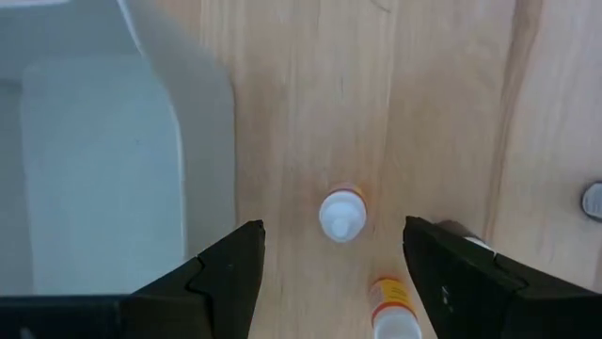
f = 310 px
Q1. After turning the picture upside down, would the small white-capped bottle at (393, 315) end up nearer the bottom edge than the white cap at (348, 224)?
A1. no

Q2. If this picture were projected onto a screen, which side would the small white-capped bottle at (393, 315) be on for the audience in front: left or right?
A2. right

